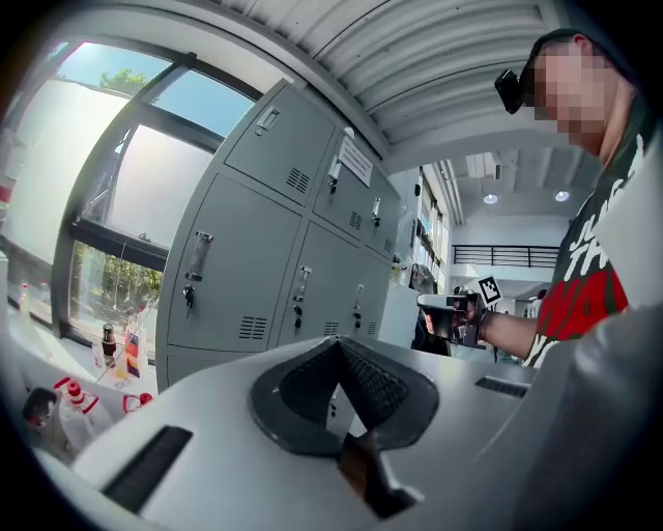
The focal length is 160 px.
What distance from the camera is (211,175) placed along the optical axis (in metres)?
0.291

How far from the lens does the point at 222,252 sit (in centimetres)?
32.6

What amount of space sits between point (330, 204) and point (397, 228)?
21.19 inches

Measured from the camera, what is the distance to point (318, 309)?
1.722ft

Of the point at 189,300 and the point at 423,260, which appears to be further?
the point at 423,260

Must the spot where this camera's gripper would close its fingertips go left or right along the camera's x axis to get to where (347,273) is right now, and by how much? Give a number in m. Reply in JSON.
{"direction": "right", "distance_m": 0.053}

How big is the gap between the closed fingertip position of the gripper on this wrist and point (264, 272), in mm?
346

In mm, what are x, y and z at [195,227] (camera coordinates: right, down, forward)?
(-306, -79, 281)

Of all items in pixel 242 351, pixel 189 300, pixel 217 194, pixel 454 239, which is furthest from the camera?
pixel 454 239

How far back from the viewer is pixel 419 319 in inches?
50.04

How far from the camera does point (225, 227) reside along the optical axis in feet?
1.073

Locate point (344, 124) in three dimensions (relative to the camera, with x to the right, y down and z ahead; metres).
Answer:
(0.115, -1.290, 1.184)

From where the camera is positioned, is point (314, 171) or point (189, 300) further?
point (314, 171)

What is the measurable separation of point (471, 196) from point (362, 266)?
22.081 ft

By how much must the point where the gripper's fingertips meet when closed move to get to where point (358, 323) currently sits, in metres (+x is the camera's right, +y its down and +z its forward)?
(0.104, 0.198, 0.516)

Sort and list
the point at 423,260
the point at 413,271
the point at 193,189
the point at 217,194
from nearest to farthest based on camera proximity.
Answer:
the point at 217,194
the point at 193,189
the point at 413,271
the point at 423,260

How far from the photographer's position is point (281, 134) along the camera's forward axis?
1.299 feet

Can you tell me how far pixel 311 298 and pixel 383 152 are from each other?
5.812 feet

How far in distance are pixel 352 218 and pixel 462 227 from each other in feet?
24.213

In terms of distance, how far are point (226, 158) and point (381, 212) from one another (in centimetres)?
70.5

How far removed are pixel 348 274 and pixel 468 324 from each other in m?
0.434

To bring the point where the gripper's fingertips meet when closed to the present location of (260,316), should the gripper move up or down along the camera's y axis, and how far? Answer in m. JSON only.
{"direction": "down", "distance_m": 0.093}

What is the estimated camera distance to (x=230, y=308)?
33.9 cm

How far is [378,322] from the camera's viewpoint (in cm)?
79.4

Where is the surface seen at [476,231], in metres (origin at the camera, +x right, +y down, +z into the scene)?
(5.874, -1.275, 5.019)

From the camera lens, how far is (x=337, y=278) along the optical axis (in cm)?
57.7

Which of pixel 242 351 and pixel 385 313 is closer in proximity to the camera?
pixel 242 351
